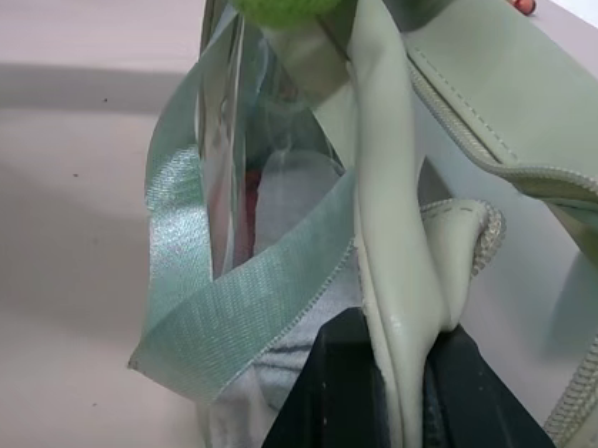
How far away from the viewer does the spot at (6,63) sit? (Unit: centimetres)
Approx. 39.5 cm.
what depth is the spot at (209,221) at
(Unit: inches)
Approx. 7.8 in.
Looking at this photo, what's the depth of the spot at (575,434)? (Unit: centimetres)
Approx. 7.6 cm.
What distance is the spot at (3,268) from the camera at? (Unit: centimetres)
Approx. 25.5 cm.
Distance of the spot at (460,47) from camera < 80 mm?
Nope.
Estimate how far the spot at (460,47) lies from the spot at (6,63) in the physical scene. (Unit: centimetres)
Approx. 35.8 cm.
